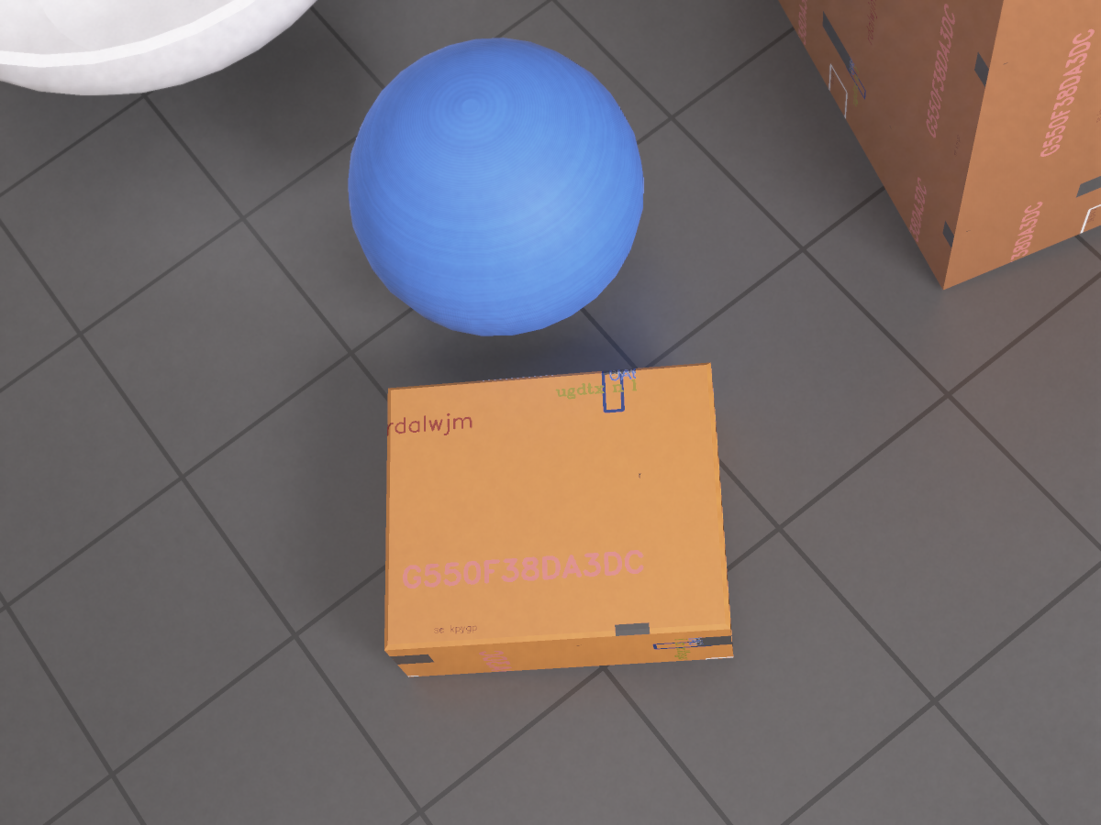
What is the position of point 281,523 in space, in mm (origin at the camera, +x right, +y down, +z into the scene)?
(-54, 22, 316)

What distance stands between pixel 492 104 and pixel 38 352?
12.2 cm

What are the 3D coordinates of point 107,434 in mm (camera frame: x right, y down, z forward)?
(-92, 4, 328)

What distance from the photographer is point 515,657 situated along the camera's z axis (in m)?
0.288

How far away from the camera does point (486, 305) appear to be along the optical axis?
29.0 centimetres

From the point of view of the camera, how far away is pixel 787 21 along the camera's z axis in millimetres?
346

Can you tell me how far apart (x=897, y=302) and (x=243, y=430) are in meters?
0.135

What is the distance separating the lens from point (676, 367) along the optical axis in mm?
294

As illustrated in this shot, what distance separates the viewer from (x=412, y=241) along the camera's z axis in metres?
0.285

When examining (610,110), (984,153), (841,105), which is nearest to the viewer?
(984,153)

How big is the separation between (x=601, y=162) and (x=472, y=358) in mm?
57

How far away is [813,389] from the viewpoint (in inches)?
12.27

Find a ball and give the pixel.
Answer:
[495,187]

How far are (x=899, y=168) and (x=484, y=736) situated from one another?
136 mm

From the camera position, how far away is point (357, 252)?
0.337 meters

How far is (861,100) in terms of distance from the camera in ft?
1.041

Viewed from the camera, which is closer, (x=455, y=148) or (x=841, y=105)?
(x=455, y=148)

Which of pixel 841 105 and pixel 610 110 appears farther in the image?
pixel 841 105
